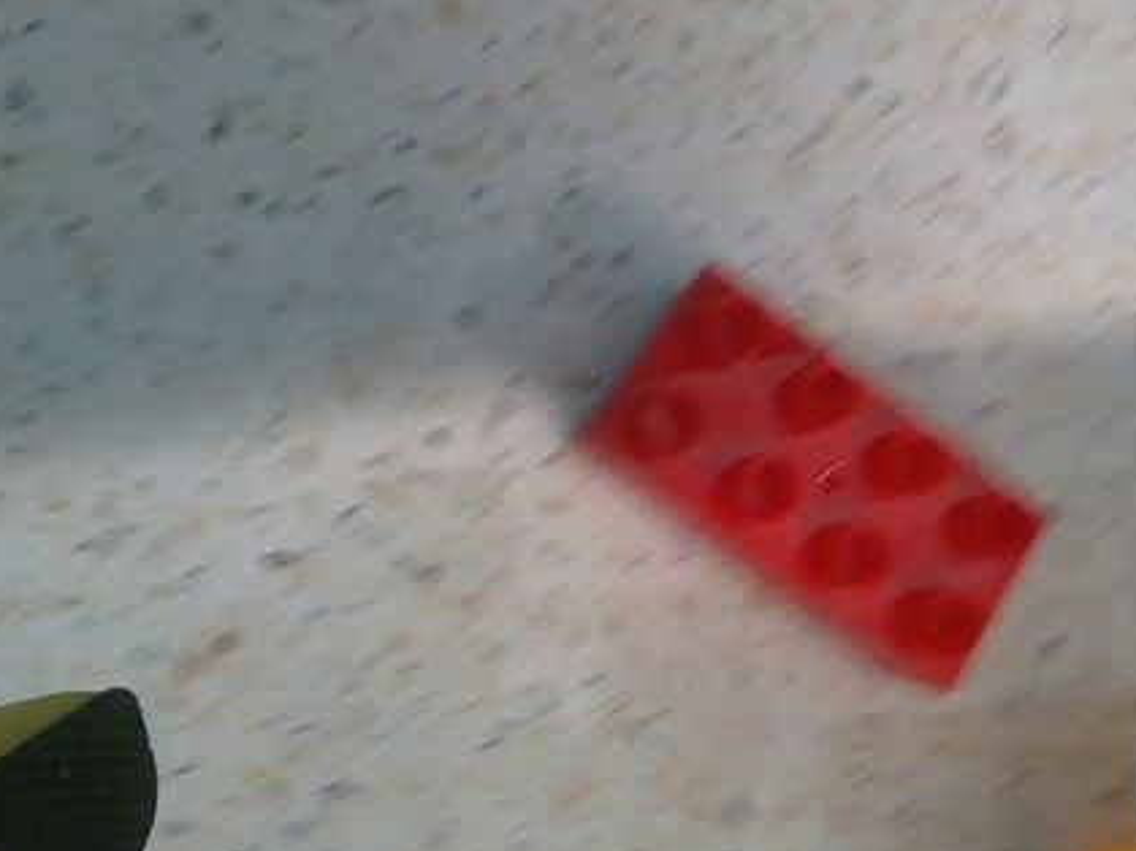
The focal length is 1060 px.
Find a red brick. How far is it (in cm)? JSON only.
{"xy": [820, 472], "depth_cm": 15.1}
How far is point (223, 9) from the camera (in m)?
0.162
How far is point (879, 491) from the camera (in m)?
0.152
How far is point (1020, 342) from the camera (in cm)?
18.1
